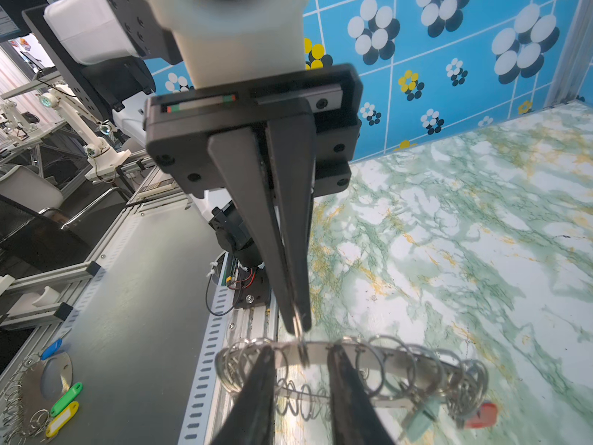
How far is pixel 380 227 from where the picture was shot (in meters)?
0.481

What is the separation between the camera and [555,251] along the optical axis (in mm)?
354

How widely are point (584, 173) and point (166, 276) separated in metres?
0.831

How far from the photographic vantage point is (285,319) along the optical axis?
0.332 feet

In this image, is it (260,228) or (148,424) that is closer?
(260,228)

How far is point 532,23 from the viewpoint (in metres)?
0.517

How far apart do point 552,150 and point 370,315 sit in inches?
19.00

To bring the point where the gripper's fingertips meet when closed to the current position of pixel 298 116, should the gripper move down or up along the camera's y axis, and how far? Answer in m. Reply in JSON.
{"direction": "up", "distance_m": 0.090}

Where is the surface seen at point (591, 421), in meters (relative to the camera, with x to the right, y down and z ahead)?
(0.288, 0.183, 0.241)

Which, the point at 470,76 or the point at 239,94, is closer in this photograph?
the point at 239,94

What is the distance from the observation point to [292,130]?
10.4cm

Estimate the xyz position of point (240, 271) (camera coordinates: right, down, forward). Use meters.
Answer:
(-0.109, 0.091, 0.501)

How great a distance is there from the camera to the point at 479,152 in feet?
1.752

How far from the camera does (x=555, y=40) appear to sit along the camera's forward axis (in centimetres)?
53.4

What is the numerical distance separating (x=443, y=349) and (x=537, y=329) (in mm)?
112

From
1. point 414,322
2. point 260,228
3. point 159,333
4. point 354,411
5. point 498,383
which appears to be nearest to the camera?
point 354,411

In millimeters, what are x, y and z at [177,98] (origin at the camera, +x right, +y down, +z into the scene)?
(-53, -52, 110)

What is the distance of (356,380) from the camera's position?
72 millimetres

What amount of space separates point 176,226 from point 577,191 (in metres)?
0.853

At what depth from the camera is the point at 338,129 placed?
12.7cm

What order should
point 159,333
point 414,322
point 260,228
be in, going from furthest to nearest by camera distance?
1. point 159,333
2. point 414,322
3. point 260,228

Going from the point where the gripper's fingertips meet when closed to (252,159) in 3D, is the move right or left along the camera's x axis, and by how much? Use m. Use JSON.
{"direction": "left", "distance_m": 0.018}

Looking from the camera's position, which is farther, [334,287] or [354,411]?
[334,287]

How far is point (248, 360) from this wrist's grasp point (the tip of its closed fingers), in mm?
30

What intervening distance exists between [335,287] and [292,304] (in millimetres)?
340

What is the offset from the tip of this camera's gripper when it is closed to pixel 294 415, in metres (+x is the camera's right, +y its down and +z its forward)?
(-0.002, 0.179, 0.224)

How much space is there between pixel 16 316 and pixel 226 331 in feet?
1.862
